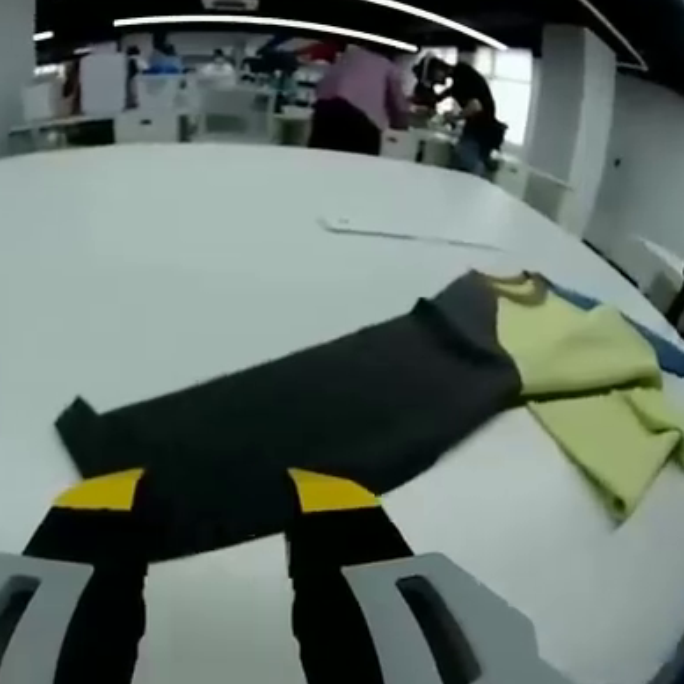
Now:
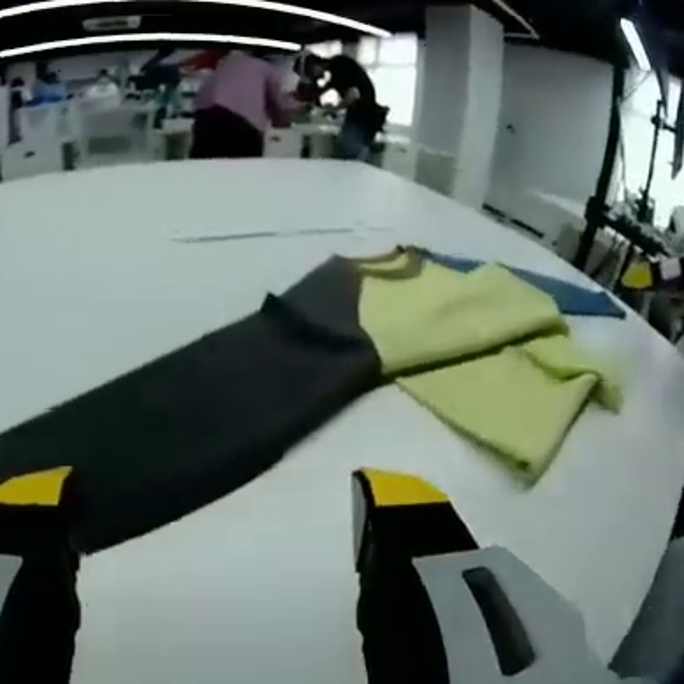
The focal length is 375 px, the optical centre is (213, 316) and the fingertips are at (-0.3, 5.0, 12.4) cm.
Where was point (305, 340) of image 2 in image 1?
[452, 349]
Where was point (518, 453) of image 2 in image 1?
[618, 492]
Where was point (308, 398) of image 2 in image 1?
[456, 408]
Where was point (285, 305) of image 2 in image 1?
[437, 311]
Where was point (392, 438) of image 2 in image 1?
[520, 460]
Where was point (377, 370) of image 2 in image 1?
[516, 390]
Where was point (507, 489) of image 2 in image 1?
[602, 526]
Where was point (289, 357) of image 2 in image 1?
[438, 365]
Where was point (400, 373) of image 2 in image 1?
[532, 397]
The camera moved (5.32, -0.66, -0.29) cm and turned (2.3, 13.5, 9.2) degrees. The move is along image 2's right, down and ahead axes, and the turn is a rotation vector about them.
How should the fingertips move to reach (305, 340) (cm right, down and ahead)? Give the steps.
Same point in image 1: (452, 349)
Lens distortion: too large to triangulate
Estimated depth ≈ 27.8 cm
Right of the camera ≈ 7.0 cm
Down from the camera ≈ 1.8 cm
Offset = (right, down, depth) − fingertips = (7.0, 1.8, 27.8) − (-0.3, 5.0, 12.4) = (7.3, -3.2, 15.4) cm
Between the fingers? no
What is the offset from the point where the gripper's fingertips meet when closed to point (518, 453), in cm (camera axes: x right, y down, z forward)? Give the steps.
Same point in image 1: (618, 492)
Lens distortion: too large to triangulate
Estimated depth ≈ 17.5 cm
Right of the camera ≈ 20.5 cm
Down from the camera ≈ 9.1 cm
Offset = (right, down, depth) − fingertips = (20.5, 9.1, 17.5) − (-0.3, 5.0, 12.4) = (20.8, 4.1, 5.1) cm
Between the fingers? no
